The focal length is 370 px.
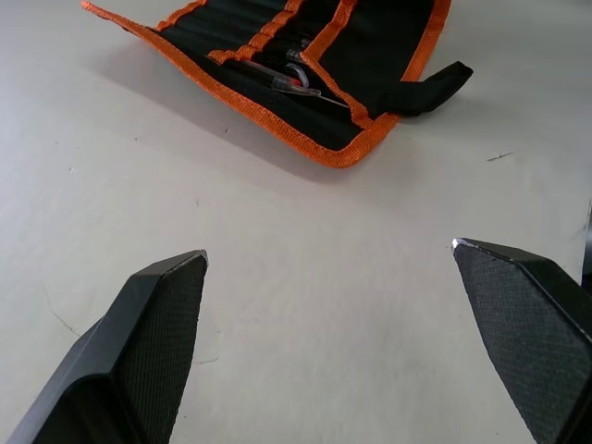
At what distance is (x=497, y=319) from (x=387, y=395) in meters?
0.056

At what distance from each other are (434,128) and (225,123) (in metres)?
0.112

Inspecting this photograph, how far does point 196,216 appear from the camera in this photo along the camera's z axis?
16.1 cm

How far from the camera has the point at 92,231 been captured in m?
0.154

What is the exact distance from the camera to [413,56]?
0.221 meters

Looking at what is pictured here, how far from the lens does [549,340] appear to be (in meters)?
0.064

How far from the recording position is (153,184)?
0.558 ft

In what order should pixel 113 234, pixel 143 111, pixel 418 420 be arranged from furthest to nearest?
pixel 143 111
pixel 113 234
pixel 418 420

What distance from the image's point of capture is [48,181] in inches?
6.59

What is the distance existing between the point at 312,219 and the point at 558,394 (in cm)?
11.2

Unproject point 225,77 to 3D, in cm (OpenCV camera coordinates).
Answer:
(-3.5, -7.2, 18.2)

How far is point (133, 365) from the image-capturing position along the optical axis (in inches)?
2.42

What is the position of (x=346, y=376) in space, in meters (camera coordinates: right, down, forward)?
(0.017, 0.053, 0.125)

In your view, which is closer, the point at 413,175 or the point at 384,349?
the point at 384,349

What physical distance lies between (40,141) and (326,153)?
0.473ft

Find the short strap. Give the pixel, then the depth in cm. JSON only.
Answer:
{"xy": [436, 88], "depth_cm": 18.9}

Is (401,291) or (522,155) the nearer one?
(401,291)

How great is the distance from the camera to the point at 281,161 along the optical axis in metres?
0.181
